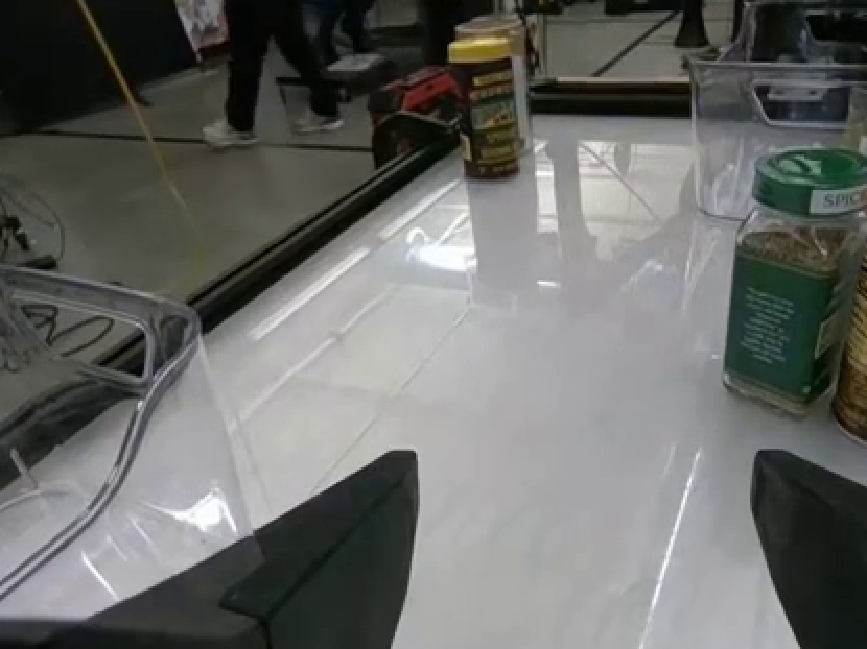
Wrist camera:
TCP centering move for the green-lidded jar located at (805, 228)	right 0.094 m, up 0.016 m
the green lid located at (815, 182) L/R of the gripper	right
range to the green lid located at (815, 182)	0.245 m
